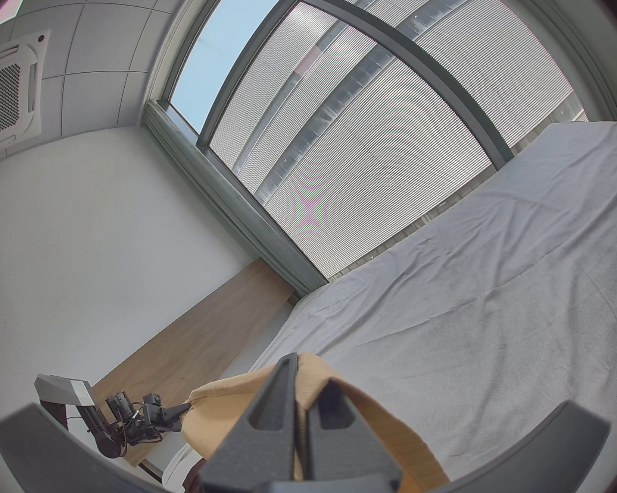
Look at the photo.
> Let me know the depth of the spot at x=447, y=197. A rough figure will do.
roughly 94 cm
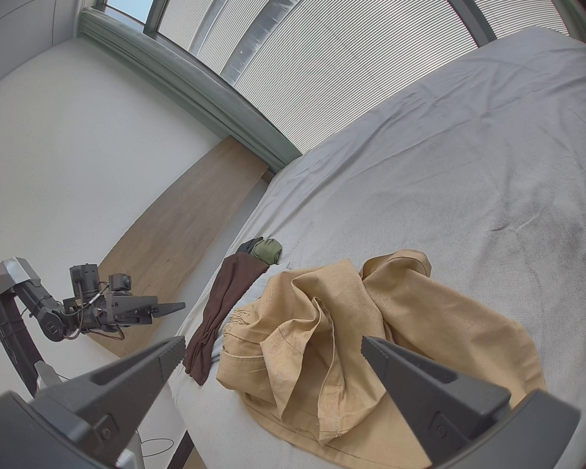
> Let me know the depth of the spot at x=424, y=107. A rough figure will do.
roughly 48 cm
